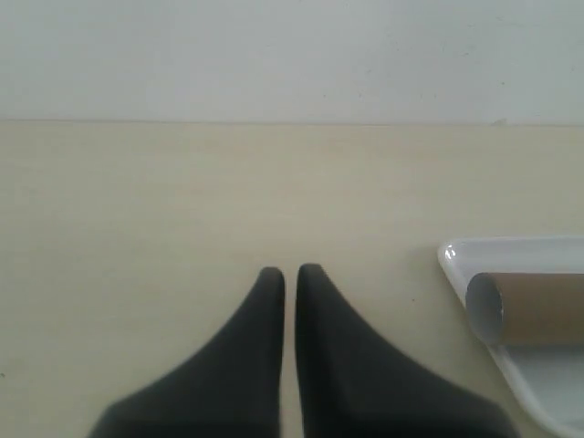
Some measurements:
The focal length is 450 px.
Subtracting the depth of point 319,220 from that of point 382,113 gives 219 mm.
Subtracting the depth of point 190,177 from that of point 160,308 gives -181 mm.
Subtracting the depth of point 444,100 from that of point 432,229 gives -224 mm.
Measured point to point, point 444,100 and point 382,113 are 94 mm apart.
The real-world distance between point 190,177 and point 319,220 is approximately 174 mm.
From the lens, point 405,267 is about 407 mm away.
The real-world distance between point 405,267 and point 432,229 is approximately 73 mm.
